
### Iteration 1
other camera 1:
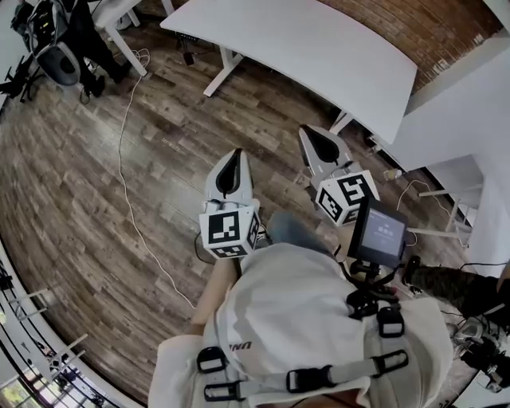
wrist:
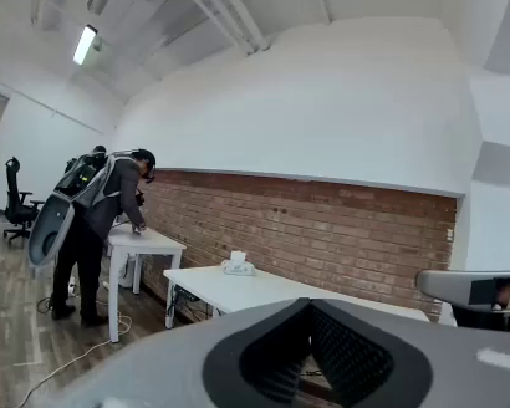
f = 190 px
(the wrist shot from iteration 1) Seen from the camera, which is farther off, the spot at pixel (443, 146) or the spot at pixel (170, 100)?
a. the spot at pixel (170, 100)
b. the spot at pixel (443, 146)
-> a

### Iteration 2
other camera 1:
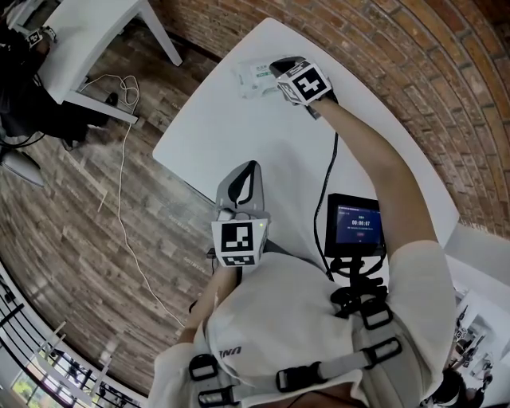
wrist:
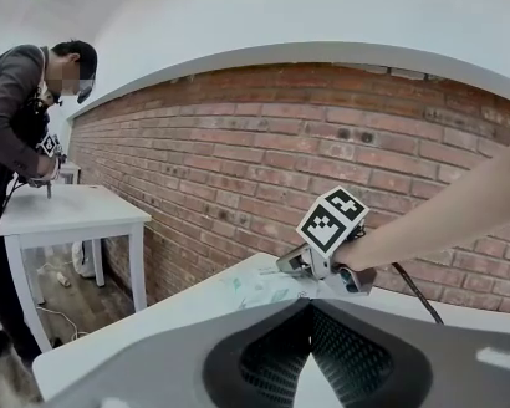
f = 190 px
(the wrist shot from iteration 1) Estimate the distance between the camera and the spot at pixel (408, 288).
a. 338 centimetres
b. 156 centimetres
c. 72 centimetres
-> c
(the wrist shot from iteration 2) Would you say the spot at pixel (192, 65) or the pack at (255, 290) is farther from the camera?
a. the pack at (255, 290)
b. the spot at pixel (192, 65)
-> b
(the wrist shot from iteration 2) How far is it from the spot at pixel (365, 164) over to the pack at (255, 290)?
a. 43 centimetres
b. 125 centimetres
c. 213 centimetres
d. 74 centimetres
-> a
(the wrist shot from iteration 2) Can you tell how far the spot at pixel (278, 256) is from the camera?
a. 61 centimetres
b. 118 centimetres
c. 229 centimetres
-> a
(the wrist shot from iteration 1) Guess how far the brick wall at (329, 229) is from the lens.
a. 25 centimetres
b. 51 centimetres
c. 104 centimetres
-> c
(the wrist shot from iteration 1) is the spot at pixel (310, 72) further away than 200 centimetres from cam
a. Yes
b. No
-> b
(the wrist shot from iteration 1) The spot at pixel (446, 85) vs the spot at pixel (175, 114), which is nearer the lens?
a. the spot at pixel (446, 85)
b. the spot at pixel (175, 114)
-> a
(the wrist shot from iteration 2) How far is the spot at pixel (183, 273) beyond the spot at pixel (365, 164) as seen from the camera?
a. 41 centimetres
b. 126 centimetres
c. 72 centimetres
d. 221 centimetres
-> a
